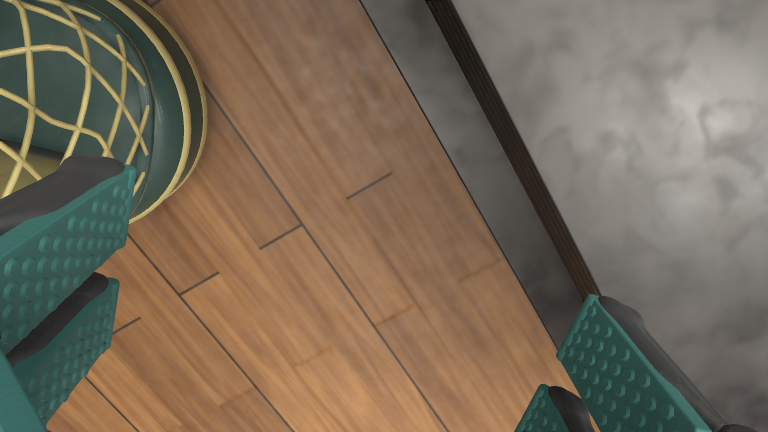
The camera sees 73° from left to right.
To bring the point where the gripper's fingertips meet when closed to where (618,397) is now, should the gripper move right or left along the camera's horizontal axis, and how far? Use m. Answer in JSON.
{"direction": "right", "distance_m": 0.060}

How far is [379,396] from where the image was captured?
159.3 centimetres

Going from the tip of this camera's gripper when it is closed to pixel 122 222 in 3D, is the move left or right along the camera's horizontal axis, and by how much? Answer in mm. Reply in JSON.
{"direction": "left", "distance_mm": 49}

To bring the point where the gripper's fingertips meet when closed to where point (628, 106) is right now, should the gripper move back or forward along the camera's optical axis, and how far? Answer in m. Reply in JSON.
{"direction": "forward", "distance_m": 0.138}

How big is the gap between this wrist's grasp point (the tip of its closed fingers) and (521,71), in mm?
183

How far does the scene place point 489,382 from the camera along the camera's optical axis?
5.171 ft

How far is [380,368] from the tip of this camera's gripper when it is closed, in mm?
1487

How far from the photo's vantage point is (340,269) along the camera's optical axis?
1.439 metres

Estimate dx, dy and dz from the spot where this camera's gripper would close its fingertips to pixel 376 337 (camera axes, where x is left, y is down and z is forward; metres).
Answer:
(0.013, 0.329, 1.385)

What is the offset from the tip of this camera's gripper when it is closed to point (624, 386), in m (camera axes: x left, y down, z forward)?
(-0.061, 0.010, -0.022)

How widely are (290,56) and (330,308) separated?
27.31 inches

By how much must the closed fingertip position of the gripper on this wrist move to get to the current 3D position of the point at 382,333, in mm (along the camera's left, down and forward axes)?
(-5, 316, 1380)

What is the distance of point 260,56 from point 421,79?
956 millimetres

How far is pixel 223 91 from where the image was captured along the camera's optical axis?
1267 mm

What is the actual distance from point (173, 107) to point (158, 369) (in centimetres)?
85.5

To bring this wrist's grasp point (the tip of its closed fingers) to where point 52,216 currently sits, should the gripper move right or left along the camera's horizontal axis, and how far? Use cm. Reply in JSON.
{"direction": "left", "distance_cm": 4.7}

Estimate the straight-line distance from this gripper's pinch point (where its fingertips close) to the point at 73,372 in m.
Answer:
0.063

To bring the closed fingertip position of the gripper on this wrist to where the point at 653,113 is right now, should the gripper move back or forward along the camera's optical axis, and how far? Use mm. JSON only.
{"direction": "forward", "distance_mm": 139}

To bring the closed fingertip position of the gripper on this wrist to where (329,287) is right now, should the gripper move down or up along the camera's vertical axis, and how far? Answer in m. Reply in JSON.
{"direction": "down", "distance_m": 0.175}

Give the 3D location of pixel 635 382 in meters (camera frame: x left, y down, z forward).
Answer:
(-0.052, 0.035, 0.108)
